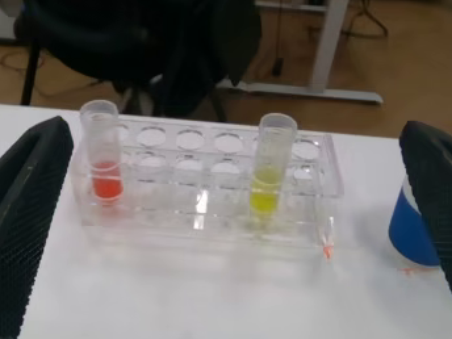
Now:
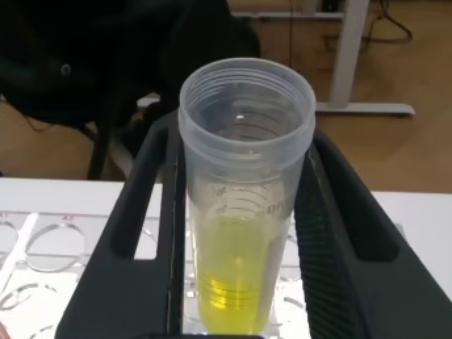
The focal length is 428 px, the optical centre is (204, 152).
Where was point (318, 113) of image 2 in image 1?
[299, 96]
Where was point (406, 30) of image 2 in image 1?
[383, 28]
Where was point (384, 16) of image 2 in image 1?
[364, 13]
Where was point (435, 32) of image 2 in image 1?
[409, 31]
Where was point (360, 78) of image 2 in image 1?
[338, 67]
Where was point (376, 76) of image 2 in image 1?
[353, 67]
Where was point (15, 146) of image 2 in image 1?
hidden
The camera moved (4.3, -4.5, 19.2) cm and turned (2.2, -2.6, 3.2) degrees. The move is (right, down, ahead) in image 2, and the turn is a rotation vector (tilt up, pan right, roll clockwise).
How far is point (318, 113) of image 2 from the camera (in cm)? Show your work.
Match in image 1: (299, 96)
Lens distortion: small
Without the rotation = (299, 96) rotated by (-2.2, 2.6, -3.2) degrees = (316, 106)
Disparity in y = 106 - 113 = -7 px, too small to triangulate
Depth by eye ≈ 164.6 cm
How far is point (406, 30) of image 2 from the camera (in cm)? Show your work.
Match in image 1: (383, 28)
Lens distortion: small
Without the rotation = (383, 28) rotated by (-2.2, 2.6, -3.2) degrees = (397, 33)
Disparity in x = 397 - 406 = -9 px, too small to triangulate
Depth by eye ≈ 219.2 cm
